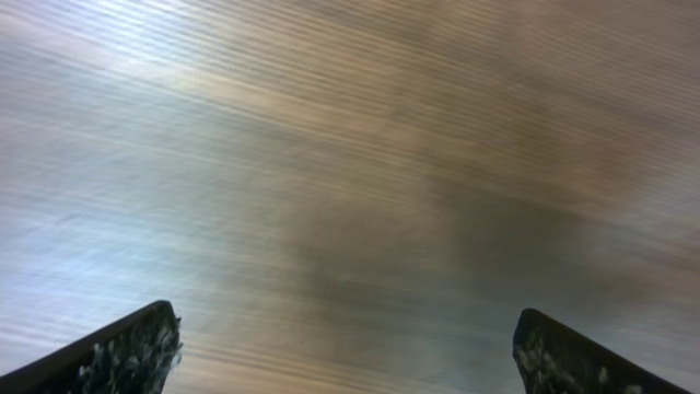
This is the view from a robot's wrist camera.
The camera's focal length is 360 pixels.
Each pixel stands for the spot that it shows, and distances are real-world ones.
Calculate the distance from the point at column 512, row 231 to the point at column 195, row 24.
roughly 18.0 centimetres
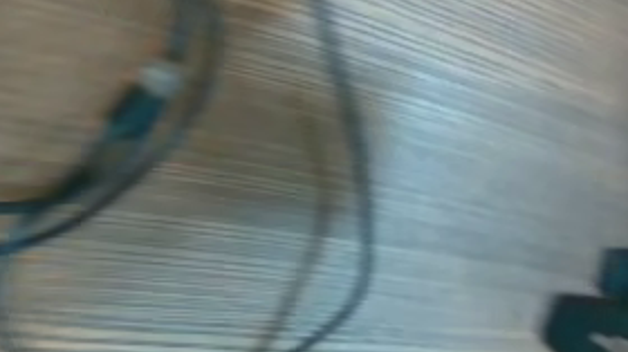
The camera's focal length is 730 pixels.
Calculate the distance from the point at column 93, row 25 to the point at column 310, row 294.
roughly 14.6 centimetres
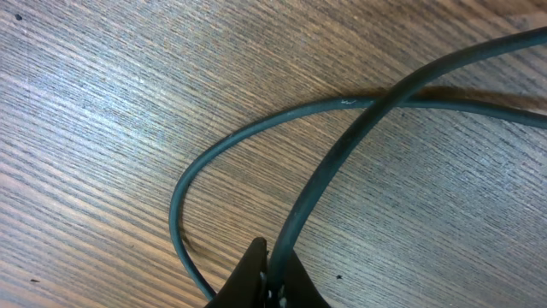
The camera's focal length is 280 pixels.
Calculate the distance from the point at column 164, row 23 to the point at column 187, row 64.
roughly 1.4 centimetres
